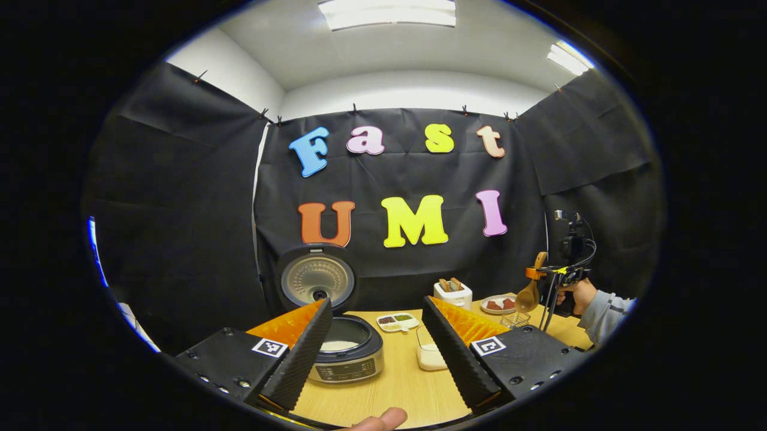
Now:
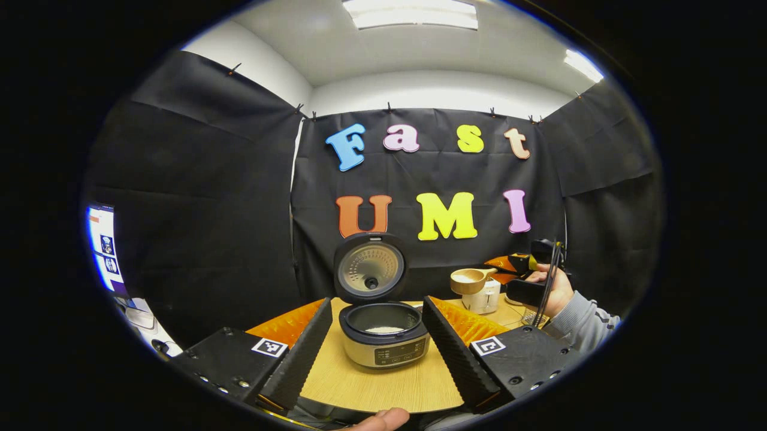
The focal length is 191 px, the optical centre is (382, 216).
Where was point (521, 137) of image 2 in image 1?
[495, 135]
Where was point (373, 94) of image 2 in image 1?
[343, 97]
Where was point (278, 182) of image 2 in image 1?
[241, 190]
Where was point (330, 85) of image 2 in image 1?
[302, 89]
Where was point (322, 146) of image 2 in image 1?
[285, 152]
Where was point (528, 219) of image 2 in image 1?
[504, 221]
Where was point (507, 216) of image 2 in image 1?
[481, 218]
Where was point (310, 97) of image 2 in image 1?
[281, 102]
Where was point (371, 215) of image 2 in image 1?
[334, 223]
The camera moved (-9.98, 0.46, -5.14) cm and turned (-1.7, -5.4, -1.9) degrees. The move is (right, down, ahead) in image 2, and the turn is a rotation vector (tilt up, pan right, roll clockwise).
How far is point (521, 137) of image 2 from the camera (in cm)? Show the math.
Same point in image 1: (495, 135)
Lens distortion: too large to triangulate
Depth ≈ 96.0 cm
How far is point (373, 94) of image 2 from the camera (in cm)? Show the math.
Same point in image 1: (343, 97)
Lens distortion: too large to triangulate
Depth ≈ 131.2 cm
